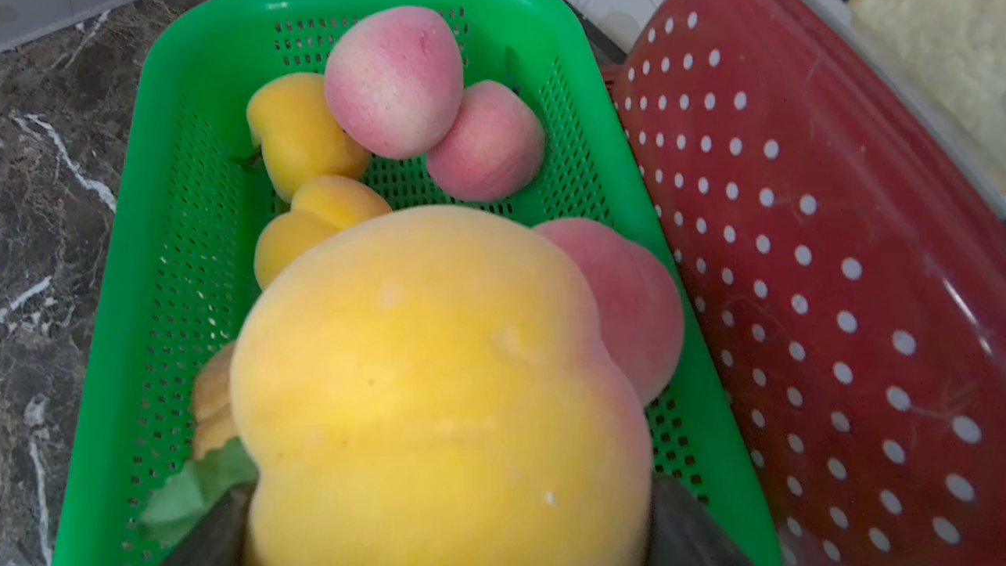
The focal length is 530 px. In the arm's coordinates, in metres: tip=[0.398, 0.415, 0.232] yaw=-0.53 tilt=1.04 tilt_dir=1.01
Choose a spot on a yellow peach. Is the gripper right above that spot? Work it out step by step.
Yellow peach: at (436, 431)
Going straight down, the gripper lands at: (455, 505)
Gap right in the image ≈ -0.004 m
Gap up in the image ≈ 0.006 m
Image right, in the arm's axes = (cos(yaw), sin(yaw)) = (cos(-0.53), sin(-0.53)) = (0.863, -0.506)
Image up, in the arm's axes = (-sin(yaw), cos(yaw)) = (0.506, 0.863)
Move = gap right * image right + gap up * image up = -0.004 * (0.863, -0.506) + 0.006 * (0.506, 0.863) = (0.000, 0.007) m
New position = tip + move = (0.398, 0.415) + (0.000, 0.007) = (0.398, 0.422) m
Distance to move = sqrt(0.000^2 + 0.007^2) = 0.007 m
Lined up (within 0.02 m)? 0.007 < 0.02, so yes
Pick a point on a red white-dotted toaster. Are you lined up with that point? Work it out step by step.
Red white-dotted toaster: at (842, 309)
Going straight down, the gripper lands at: (455, 505)
Gap right in the image ≈ 0.132 m
Gap up in the image ≈ 0.060 m
Image right, in the arm's axes = (cos(yaw), sin(yaw)) = (cos(-0.53), sin(-0.53)) = (0.863, -0.506)
Image up, in the arm's axes = (-sin(yaw), cos(yaw)) = (0.506, 0.863)
Move = gap right * image right + gap up * image up = 0.132 * (0.863, -0.506) + 0.060 * (0.506, 0.863) = (0.144, -0.015) m
New position = tip + move = (0.398, 0.415) + (0.144, -0.015) = (0.542, 0.400) m
Distance to move = sqrt(0.144^2 + (-0.015)^2) = 0.145 m
Lined up (within 0.02 m)? 0.145 >= 0.02, so no
